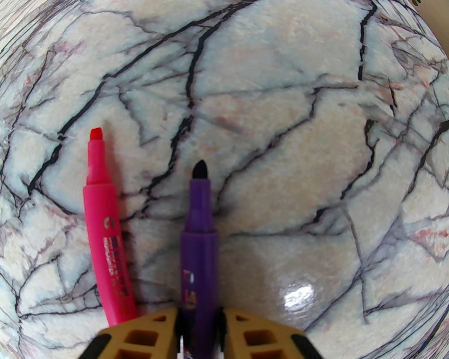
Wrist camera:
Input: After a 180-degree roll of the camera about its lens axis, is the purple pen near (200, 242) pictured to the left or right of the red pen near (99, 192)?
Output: left
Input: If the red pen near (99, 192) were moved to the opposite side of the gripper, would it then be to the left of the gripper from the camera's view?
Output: no
